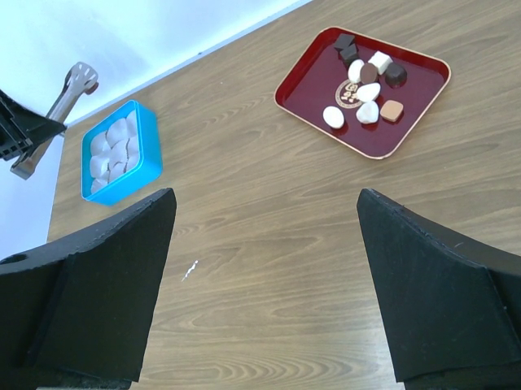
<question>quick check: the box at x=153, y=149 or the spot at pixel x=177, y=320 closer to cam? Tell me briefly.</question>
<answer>the spot at pixel x=177, y=320</answer>
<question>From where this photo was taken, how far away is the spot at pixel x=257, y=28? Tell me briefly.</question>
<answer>Maybe 613 mm.</answer>
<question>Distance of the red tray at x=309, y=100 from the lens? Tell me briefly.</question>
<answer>Somewhere near 501 mm.</answer>
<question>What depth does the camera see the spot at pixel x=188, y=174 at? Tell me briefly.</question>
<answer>Looks like 573 mm.</answer>
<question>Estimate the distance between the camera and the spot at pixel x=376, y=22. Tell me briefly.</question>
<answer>I'd say 486 mm.</answer>
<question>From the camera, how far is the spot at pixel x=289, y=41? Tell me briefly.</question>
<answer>Approximately 559 mm.</answer>
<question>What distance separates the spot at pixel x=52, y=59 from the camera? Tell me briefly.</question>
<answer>Around 665 mm.</answer>
